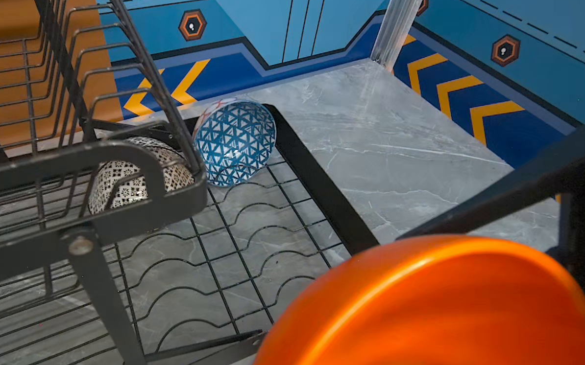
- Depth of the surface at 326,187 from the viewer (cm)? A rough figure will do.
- 42cm
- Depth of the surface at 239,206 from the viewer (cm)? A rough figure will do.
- 44cm
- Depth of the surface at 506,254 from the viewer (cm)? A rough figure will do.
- 9cm
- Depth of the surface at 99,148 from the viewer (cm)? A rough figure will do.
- 9cm
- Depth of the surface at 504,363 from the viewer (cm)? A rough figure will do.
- 12cm
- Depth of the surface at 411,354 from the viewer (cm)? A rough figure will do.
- 13cm
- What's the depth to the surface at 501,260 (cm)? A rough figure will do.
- 10cm
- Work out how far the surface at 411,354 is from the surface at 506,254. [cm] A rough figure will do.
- 6cm
